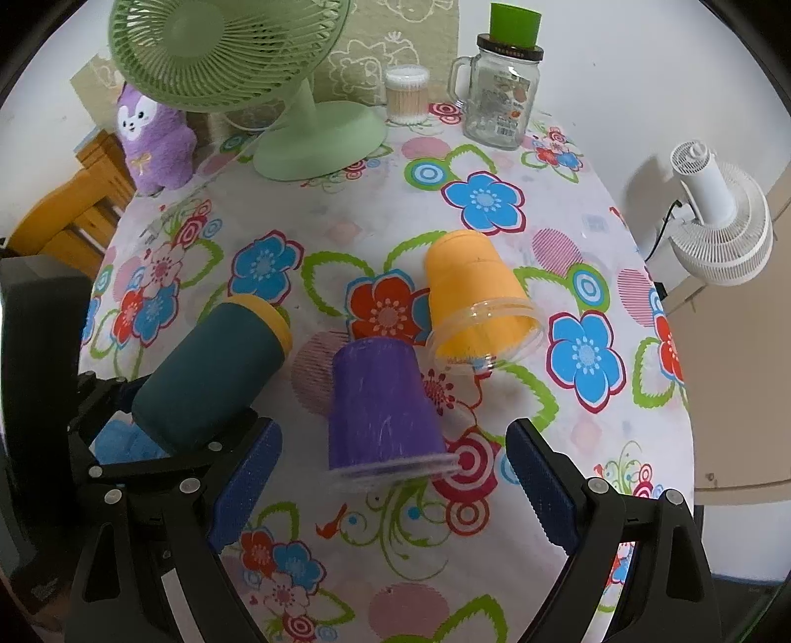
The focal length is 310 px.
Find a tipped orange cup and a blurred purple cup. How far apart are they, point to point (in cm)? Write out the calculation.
Tipped orange cup: pixel (475, 302), depth ≈ 15.7 cm
Blurred purple cup: pixel (383, 406), depth ≈ 14.6 cm
Difference in the image plane ≈ 7.1 cm
Depth difference = 15.7 - 14.6 = 1.1 cm
Straight-line distance = sqrt(difference in the image plane^2 + depth difference^2) = sqrt(7.1^2 + 1.1^2) = 7.2 cm
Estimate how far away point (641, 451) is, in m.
0.176
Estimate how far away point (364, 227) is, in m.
0.263
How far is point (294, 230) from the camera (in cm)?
26.8
